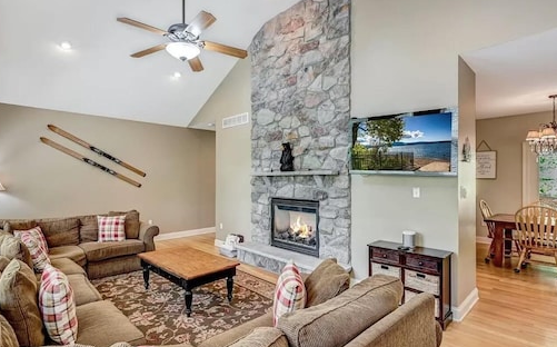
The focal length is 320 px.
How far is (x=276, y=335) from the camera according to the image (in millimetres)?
1187

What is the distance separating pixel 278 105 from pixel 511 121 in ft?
15.4

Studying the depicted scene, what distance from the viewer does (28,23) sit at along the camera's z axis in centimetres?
349

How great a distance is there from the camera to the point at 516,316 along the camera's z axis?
340 cm

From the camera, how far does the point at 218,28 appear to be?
4726 mm

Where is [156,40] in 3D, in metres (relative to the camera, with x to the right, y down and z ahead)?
(-1.81, -1.96, 4.45)

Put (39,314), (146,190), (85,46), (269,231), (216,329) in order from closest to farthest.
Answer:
(39,314) → (216,329) → (85,46) → (269,231) → (146,190)

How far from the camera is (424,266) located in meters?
3.25

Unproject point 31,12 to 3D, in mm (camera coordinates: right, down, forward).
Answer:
(-2874, -1869, 3366)

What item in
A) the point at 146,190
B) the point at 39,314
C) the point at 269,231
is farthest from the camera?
the point at 146,190

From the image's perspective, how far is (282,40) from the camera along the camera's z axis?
4.97 m

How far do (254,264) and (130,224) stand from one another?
6.52 ft

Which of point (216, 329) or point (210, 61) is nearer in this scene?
point (216, 329)

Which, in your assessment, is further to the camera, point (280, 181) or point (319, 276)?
point (280, 181)

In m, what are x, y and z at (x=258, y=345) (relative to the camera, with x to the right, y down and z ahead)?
(-0.07, 0.59, 1.10)

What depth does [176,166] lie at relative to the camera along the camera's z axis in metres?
7.01

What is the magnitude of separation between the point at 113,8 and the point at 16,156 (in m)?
3.12

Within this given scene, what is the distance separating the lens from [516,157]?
646 cm

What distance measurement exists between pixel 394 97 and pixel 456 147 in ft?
2.92

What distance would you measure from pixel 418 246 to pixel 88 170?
558 centimetres

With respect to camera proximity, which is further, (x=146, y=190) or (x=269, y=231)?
(x=146, y=190)

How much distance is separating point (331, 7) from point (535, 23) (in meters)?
2.27

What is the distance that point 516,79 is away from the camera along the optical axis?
4079mm
